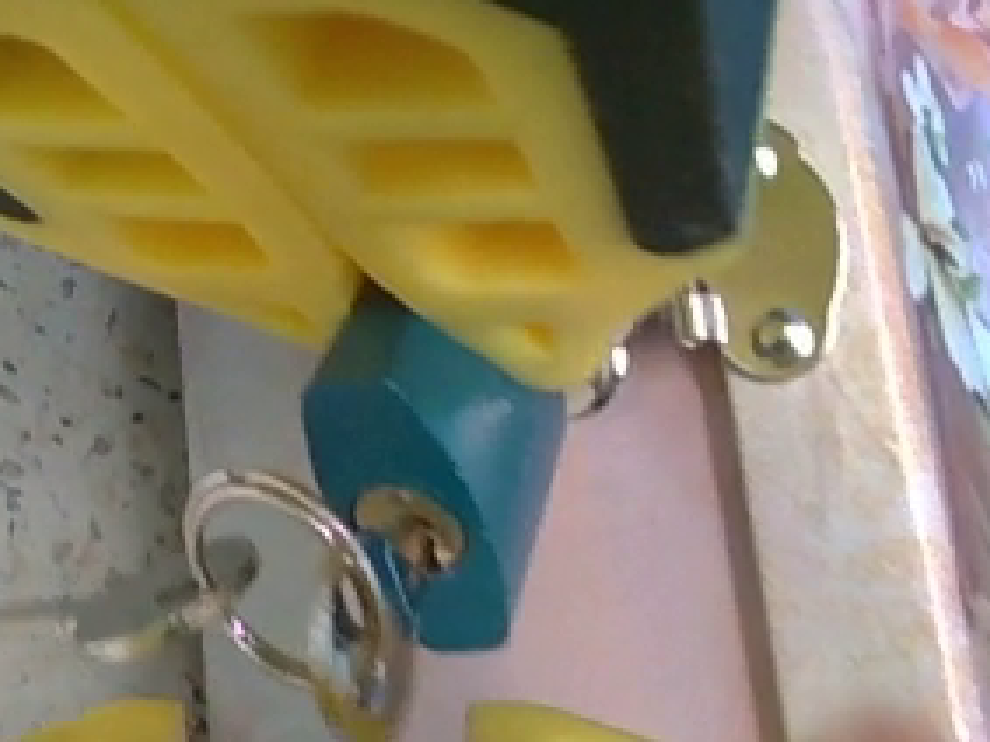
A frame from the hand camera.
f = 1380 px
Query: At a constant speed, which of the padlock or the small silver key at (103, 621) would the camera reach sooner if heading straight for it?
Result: the padlock
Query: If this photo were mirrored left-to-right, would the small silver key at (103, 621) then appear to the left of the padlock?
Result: no
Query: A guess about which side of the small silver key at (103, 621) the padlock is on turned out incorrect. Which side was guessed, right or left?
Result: left
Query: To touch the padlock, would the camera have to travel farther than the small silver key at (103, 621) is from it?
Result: no
